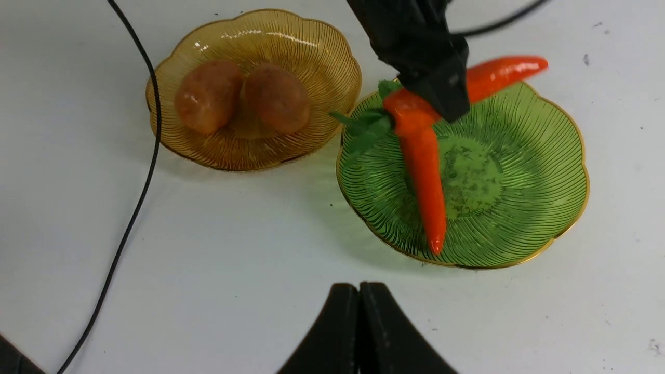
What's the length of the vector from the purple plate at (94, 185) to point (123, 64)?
not found

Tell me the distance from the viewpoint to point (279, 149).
0.526 meters

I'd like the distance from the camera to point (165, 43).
0.655 meters

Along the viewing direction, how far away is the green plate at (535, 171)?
0.503 meters

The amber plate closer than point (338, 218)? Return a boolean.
false

